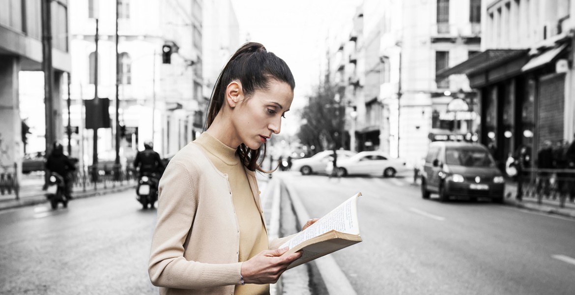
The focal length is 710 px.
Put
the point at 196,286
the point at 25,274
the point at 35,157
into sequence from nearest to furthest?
the point at 196,286
the point at 25,274
the point at 35,157

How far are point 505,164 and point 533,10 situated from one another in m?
7.32

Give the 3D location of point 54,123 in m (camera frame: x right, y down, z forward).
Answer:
(-10.64, -1.11, 32.38)

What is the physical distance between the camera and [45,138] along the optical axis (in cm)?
2377

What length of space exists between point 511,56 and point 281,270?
29935mm

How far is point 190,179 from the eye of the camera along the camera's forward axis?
220 cm

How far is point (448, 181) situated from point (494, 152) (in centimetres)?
1368

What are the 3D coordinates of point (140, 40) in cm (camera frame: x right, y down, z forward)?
(-1059, -772, 5122)

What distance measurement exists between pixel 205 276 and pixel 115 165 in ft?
102

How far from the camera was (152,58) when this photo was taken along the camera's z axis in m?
51.3

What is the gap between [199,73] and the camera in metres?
74.9

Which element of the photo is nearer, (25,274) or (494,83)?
(25,274)

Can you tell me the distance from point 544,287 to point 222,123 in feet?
18.6

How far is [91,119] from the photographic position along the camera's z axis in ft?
91.2

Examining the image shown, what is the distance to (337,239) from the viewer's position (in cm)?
203

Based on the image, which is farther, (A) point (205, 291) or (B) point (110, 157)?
(B) point (110, 157)

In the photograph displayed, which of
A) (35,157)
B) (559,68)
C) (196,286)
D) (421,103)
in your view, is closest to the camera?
(196,286)

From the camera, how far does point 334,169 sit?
37.4m

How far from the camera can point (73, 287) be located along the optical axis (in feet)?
22.7

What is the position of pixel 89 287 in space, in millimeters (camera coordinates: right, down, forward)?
(-1932, 1362, 6914)

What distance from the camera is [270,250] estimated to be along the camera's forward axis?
211 cm

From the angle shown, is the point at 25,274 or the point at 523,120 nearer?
the point at 25,274

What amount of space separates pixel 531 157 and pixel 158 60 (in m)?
30.8
